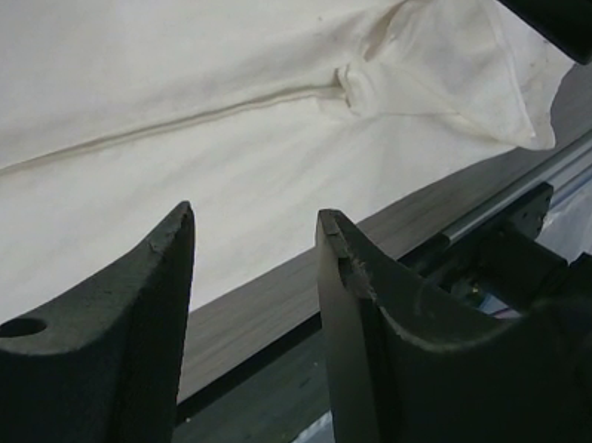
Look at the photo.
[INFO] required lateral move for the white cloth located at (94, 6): left
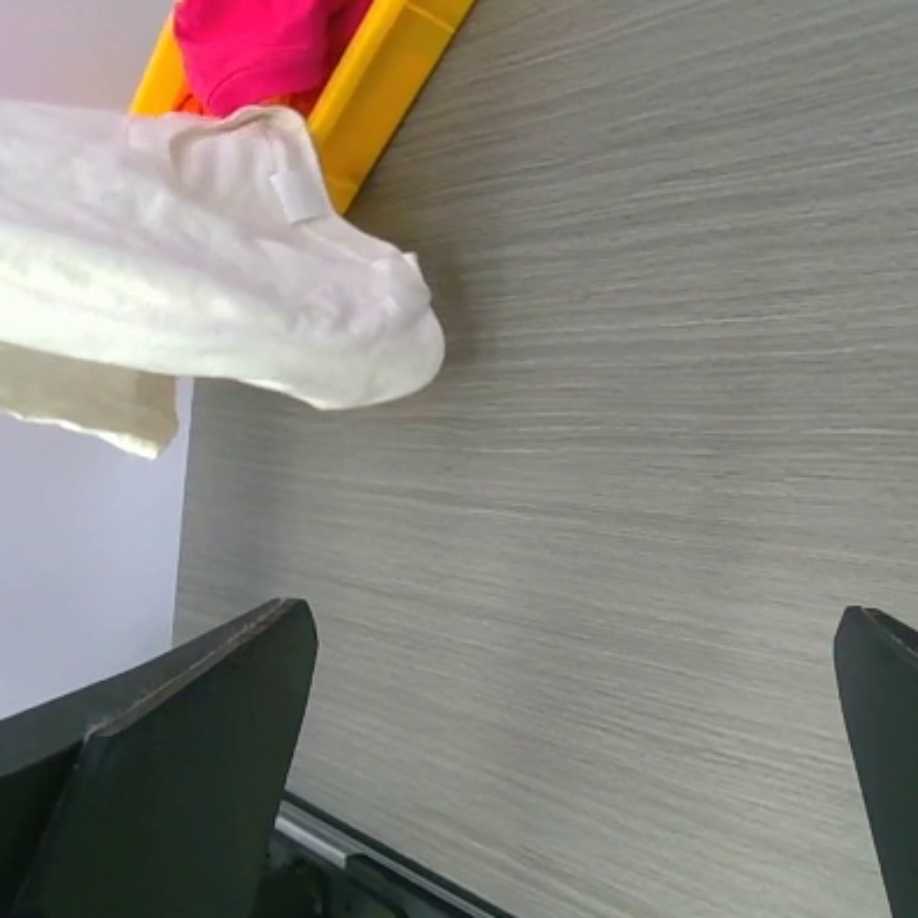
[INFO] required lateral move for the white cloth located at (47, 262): left
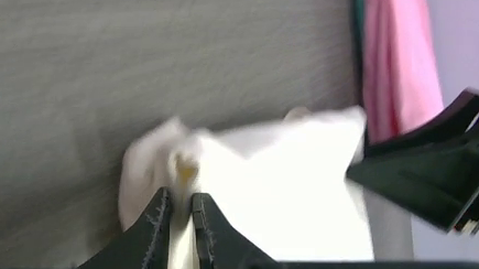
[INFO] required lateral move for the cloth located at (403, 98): right
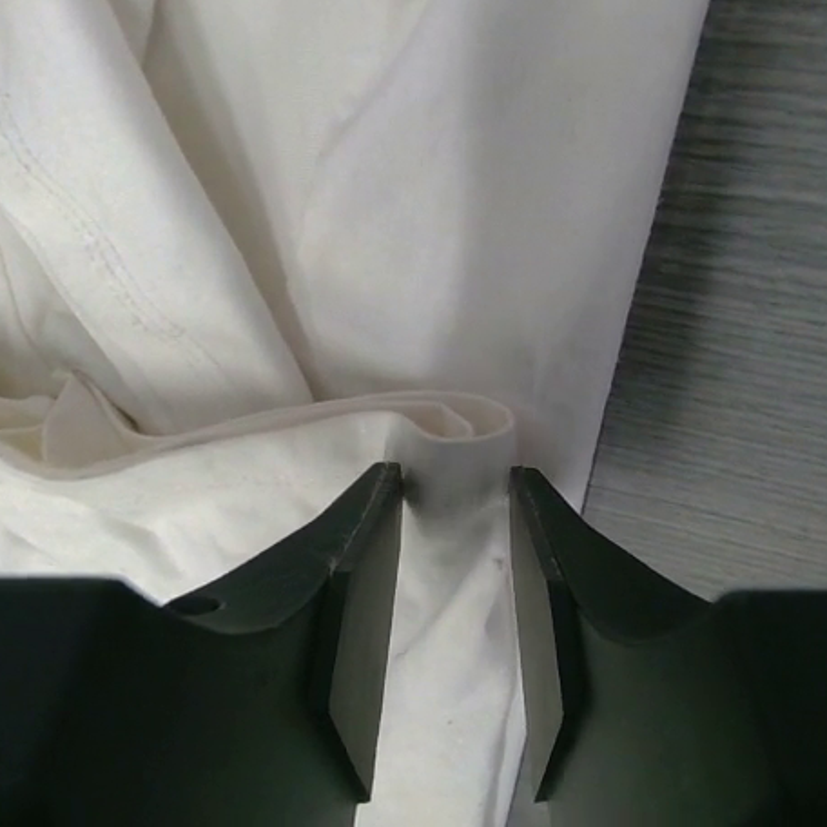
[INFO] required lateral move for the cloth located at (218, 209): left
